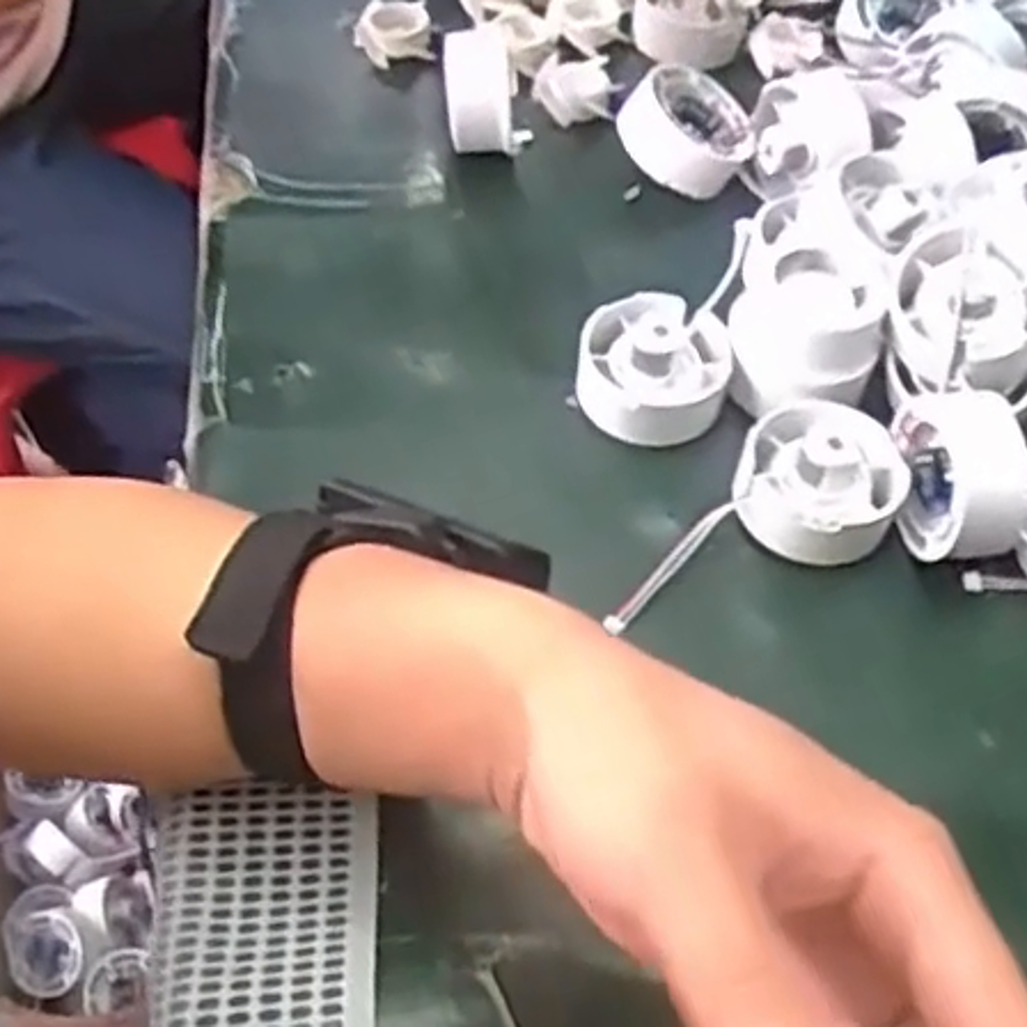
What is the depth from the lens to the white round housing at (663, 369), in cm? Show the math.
Opposite edges: (576, 369), (733, 369)
True size parallel to the image plane: about 5.8 cm
Size in the image = 733 - 576 = 157 px
Focal length: about 1310 px
Distance = focal length * true size / size in the image = 1310 * 5.8 / 157 = 48.4 cm
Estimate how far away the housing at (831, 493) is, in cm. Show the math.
Opposite edges: (732, 482), (911, 482)
True size parallel to the image plane: about 6.1 cm
Size in the image = 911 - 732 = 179 px
Distance = focal length * true size / size in the image = 1310 * 6.1 / 179 = 44.6 cm
